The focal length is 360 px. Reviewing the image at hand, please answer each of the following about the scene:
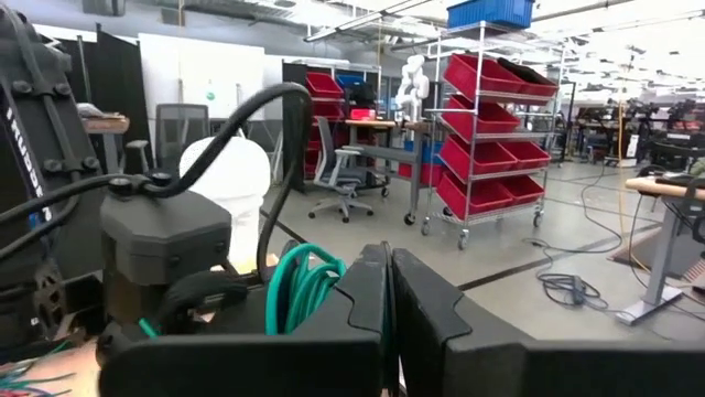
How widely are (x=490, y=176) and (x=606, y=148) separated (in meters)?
3.932

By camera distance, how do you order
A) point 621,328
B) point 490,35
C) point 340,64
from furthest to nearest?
point 340,64, point 490,35, point 621,328

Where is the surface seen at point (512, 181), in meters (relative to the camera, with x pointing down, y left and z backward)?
(-0.178, -1.491, -3.329)

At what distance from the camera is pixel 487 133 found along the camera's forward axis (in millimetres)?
2838

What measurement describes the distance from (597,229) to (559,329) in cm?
208.8

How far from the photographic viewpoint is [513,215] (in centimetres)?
381.8

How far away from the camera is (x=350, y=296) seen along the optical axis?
2.81 inches

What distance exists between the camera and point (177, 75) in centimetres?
400.5

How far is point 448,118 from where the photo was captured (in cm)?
291.7

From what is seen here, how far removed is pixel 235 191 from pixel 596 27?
5.405m

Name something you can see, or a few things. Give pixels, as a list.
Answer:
- green coil [300, 280]

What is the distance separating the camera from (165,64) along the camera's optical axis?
3904 millimetres

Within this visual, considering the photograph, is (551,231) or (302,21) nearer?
(551,231)

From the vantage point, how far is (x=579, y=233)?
333.2 centimetres

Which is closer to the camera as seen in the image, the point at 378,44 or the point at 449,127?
the point at 449,127

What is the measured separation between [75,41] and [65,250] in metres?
4.166

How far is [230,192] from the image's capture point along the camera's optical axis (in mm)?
1720

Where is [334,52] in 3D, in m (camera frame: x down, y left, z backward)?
(-2.396, 0.317, -5.748)
